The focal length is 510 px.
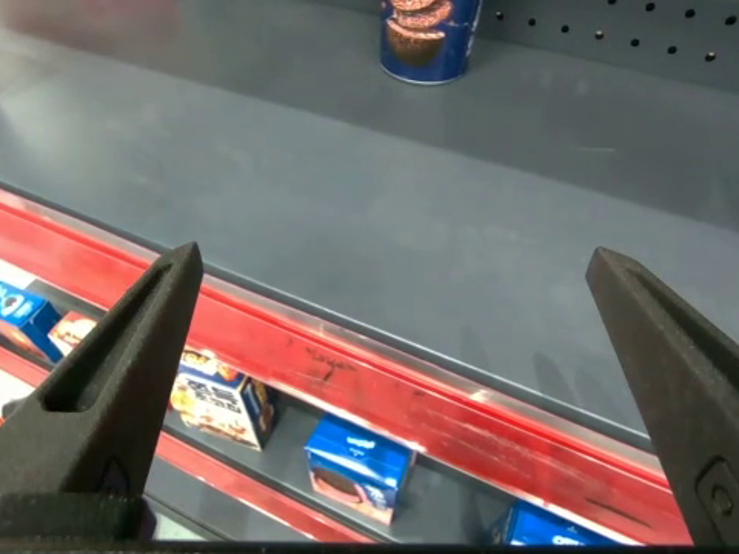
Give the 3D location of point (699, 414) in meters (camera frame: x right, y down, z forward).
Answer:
(0.055, 0.023, 0.084)

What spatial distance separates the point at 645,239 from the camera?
30.0cm

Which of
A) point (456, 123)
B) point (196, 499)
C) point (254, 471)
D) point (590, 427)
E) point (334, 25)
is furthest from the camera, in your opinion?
point (196, 499)

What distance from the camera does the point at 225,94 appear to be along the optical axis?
1.256 feet

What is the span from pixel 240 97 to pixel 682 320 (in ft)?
1.163

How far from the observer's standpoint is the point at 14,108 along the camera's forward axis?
1.173ft

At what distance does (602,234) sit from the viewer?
302mm

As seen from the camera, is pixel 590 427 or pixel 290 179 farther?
pixel 290 179

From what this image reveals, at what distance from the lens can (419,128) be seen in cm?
36.2

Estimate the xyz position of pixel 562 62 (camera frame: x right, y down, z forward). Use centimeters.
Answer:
(15.9, -17.8, 41.9)

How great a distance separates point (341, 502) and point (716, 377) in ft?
1.722

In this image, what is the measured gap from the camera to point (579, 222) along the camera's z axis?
30.8 cm

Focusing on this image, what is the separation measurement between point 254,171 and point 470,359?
7.20 inches

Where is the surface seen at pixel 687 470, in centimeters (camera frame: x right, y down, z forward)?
(5.5, 3.4, 8.8)

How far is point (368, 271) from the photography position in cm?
28.1

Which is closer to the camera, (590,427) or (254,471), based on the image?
(590,427)

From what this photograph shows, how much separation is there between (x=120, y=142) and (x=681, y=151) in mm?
384

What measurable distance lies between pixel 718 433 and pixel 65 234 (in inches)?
12.60

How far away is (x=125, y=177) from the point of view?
1.049 feet

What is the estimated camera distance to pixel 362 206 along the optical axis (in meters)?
0.312

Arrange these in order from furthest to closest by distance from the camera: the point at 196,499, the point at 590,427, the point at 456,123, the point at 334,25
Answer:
1. the point at 196,499
2. the point at 334,25
3. the point at 456,123
4. the point at 590,427

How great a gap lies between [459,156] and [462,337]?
0.142 m

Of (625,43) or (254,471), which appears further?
(254,471)
